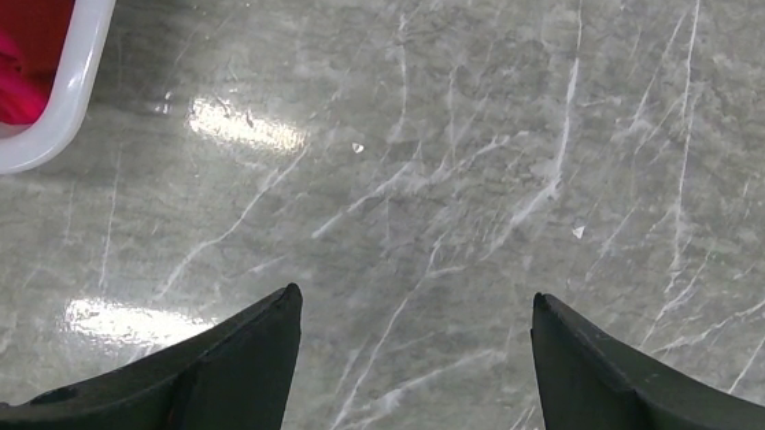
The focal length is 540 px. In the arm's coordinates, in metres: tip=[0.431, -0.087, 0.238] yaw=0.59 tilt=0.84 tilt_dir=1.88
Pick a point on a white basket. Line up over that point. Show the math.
White basket: pixel (29, 147)
Where the gripper would land: (335, 236)
Gap right in the picture ≈ -0.136 m
Gap up in the picture ≈ 0.049 m
Picture right, in the arm's axes = (cos(yaw), sin(yaw)) = (cos(0.59), sin(0.59)) = (0.831, 0.556)
Picture up, in the arm's axes = (-sin(yaw), cos(yaw)) = (-0.556, 0.831)
Move = gap right × picture right + gap up × picture up = -0.136 × (0.831, 0.556) + 0.049 × (-0.556, 0.831) = (-0.140, -0.035) m
Target = tip + move = (0.431, -0.087) + (-0.140, -0.035) = (0.291, -0.122) m
Distance to move = √((-0.140)² + (-0.035)²) = 0.144 m
Already lined up (within 0.02 m)? 0.144 ≥ 0.02, so no
